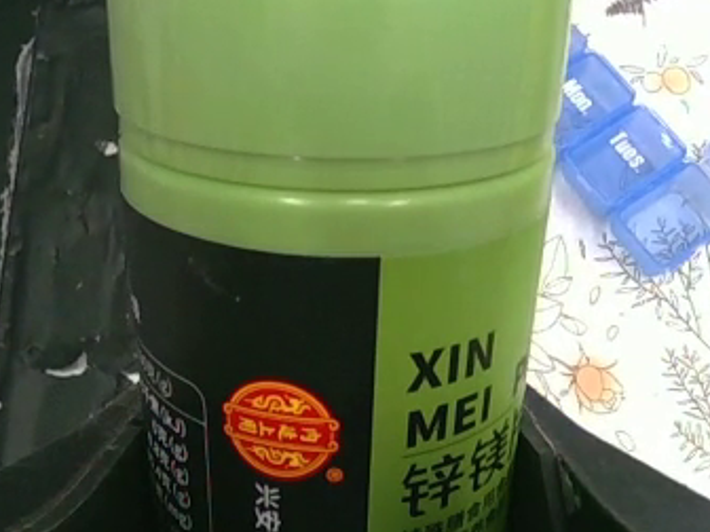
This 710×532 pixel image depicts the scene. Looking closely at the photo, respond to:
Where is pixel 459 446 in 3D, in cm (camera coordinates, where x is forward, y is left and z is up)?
(9.0, -1.1, -2.0)

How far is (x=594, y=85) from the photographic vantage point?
1.038 feet

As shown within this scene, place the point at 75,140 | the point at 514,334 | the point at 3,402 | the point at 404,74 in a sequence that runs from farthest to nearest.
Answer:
the point at 75,140 → the point at 3,402 → the point at 514,334 → the point at 404,74

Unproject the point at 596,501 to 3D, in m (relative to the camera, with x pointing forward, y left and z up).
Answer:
(0.085, -0.025, -0.024)

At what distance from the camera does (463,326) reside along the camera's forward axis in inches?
3.29

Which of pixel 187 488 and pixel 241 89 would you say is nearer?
pixel 241 89

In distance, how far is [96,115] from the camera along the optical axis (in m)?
0.350

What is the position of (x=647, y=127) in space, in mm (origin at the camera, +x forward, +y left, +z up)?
(309, -108, 51)

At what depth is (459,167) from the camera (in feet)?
0.248

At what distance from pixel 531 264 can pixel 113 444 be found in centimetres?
5.5

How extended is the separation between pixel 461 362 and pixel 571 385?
0.756ft

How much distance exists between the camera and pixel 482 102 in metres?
0.074

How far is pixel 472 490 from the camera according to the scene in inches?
3.75

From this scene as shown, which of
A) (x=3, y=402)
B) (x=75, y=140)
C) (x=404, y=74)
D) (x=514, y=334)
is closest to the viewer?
(x=404, y=74)

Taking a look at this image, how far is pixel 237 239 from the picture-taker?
7.7 centimetres

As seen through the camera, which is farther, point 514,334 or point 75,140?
point 75,140

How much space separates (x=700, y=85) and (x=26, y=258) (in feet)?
0.924

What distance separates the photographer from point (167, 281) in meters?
0.084

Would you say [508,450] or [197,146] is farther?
[508,450]

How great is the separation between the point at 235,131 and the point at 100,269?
0.892 ft

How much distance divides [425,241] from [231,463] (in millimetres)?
33

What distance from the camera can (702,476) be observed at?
291 mm

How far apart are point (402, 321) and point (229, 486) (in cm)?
2.8
